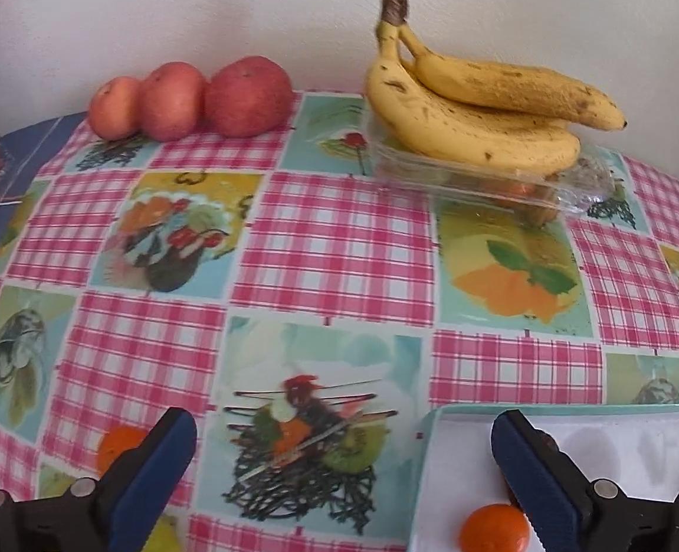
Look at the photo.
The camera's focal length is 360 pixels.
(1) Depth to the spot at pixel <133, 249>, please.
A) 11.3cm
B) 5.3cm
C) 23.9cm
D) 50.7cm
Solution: C) 23.9cm
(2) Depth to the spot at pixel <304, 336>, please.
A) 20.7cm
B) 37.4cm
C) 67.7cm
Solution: A) 20.7cm
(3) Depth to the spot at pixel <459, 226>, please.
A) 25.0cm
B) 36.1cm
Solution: A) 25.0cm
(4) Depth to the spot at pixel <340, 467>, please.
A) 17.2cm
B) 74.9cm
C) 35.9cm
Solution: A) 17.2cm
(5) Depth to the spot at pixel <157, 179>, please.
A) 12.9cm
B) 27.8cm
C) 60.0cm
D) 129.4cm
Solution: B) 27.8cm
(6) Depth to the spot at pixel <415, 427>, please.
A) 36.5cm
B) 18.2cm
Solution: B) 18.2cm
